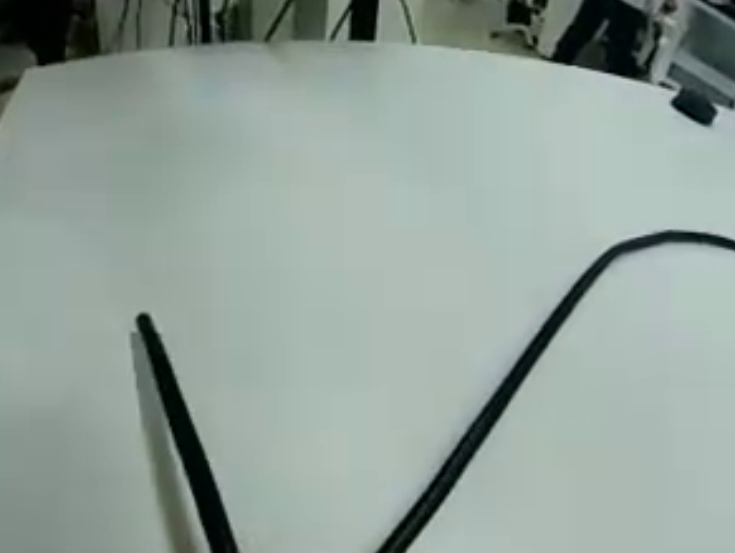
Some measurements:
<question>which is nearer, pixel <513, 544> or pixel <476, 347></question>
<answer>pixel <513, 544></answer>
<question>Need depth of pixel <438, 16> from the camera. (in mm)</question>
<answer>4455 mm</answer>
<question>So how far away from us is pixel <448, 299> in this picture in mm?</question>
<answer>214 mm</answer>
